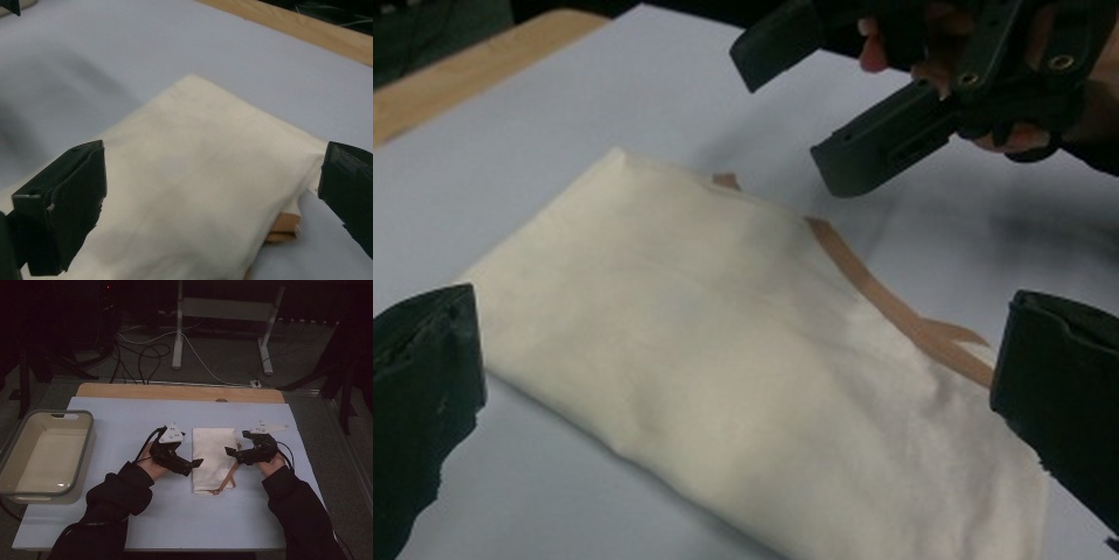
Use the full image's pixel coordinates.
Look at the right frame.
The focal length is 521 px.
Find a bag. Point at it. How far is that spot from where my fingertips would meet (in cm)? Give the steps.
Where the fingertips would meet: at (733, 322), depth ≈ 11.4 cm
Bag: at (745, 370), depth ≈ 20.0 cm
Forward = object depth − fingertip depth = 20.0 − 11.4 = 8.6 cm
Right of the fingertips ≈ 1.2 cm
Down from the fingertips ≈ 2.4 cm
Total distance = √(forward² + right² + down²) = √(8.6² + 1.2² + 2.4²) = 9.0 cm
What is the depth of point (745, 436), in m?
0.181
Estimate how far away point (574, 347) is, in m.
0.203
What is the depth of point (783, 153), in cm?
31.7
